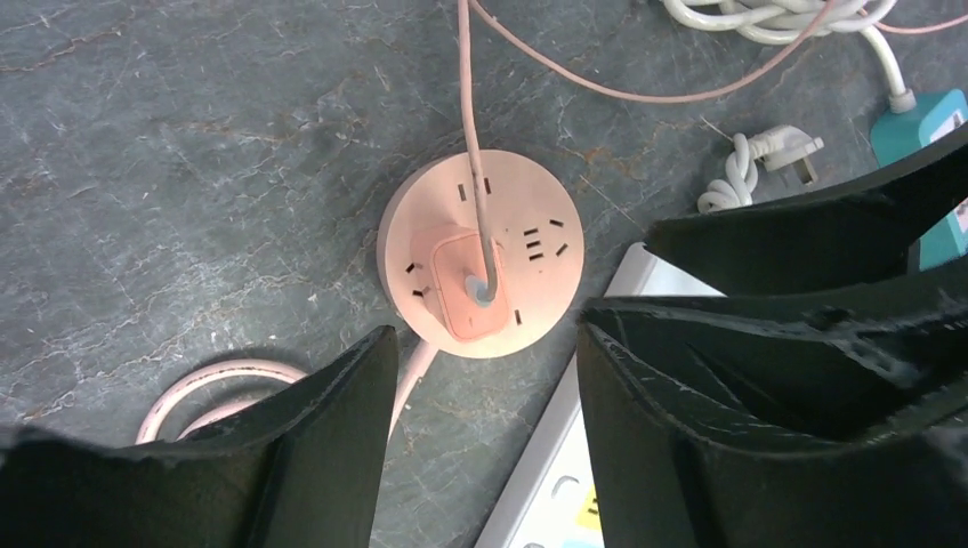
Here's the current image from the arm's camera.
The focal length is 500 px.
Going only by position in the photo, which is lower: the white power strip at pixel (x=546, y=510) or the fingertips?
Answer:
the white power strip at pixel (x=546, y=510)
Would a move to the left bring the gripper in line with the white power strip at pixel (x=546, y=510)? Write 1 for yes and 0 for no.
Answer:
0
